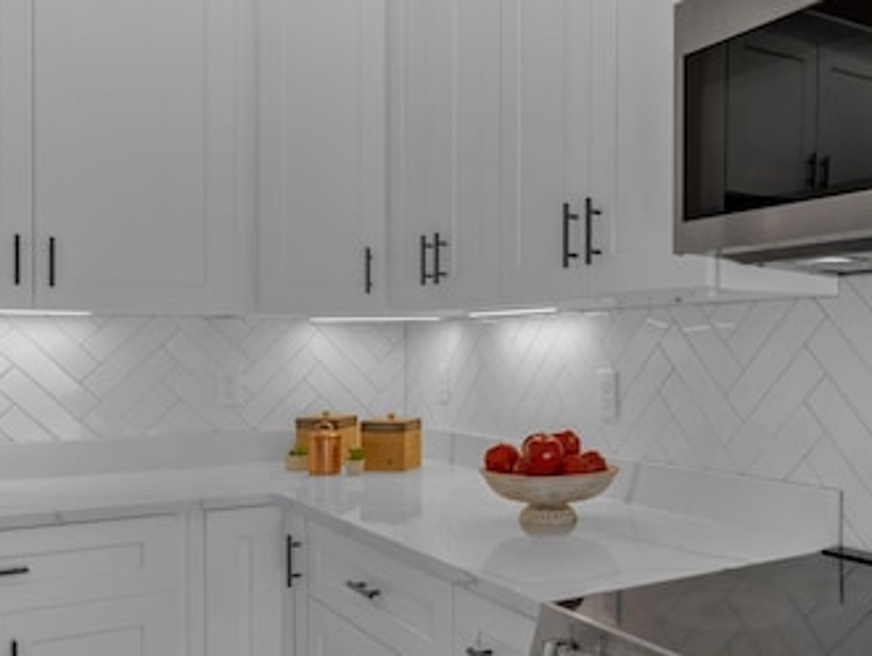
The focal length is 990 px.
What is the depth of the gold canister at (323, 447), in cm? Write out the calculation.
Endpoints: (325, 425), (325, 476)
True span ≈ 14.6 cm
Span in pixels = 476 − 425 = 51 px
Distance = focal length × true span ÷ span in pixels = 990 × 14.6 ÷ 51 = 283.4 cm
